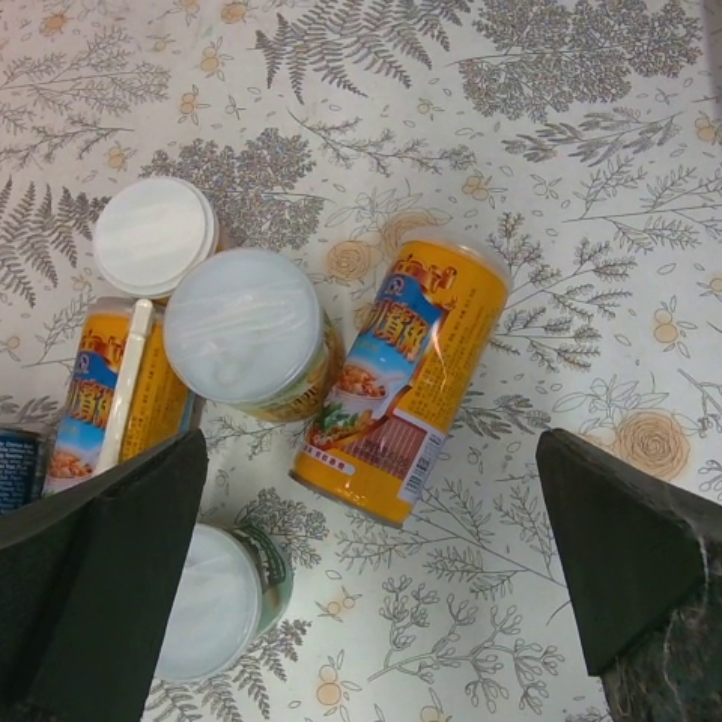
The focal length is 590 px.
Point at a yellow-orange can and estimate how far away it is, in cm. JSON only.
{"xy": [381, 427], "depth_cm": 27.6}
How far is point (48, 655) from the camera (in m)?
0.079
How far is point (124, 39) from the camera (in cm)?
42.4
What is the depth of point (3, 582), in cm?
7.0
